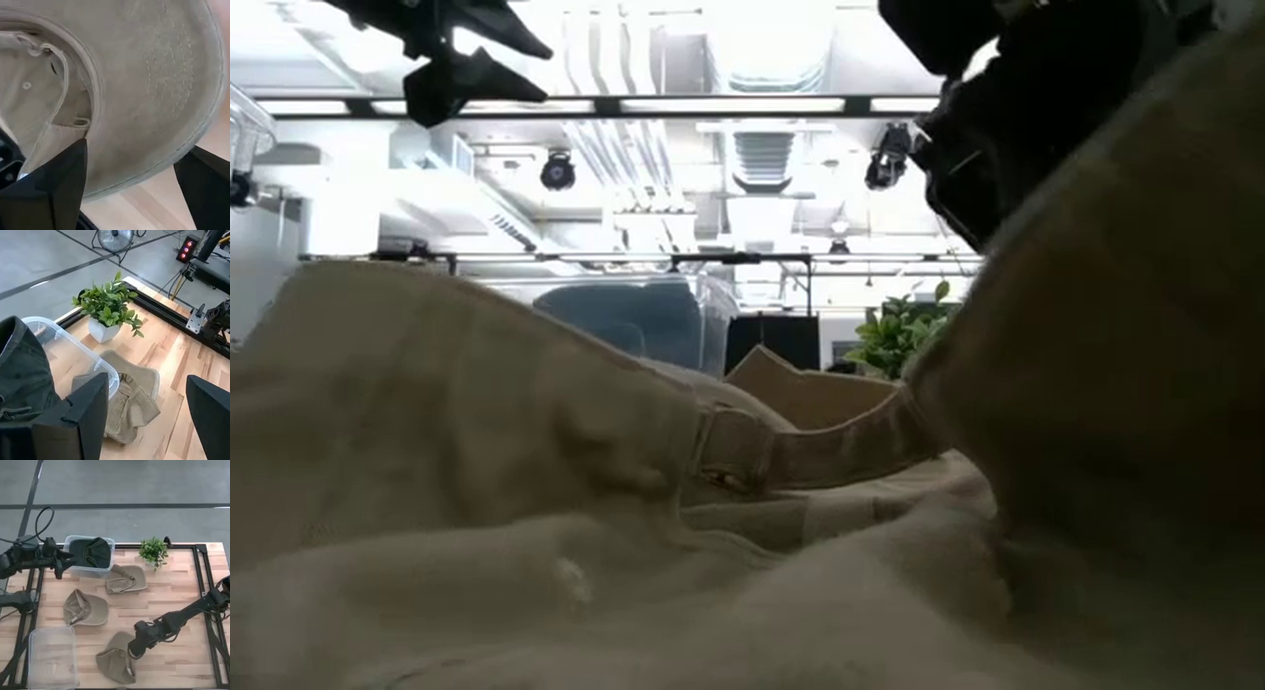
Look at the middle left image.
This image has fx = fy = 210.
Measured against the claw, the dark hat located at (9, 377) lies left.
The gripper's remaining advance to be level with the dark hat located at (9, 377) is 179 mm.
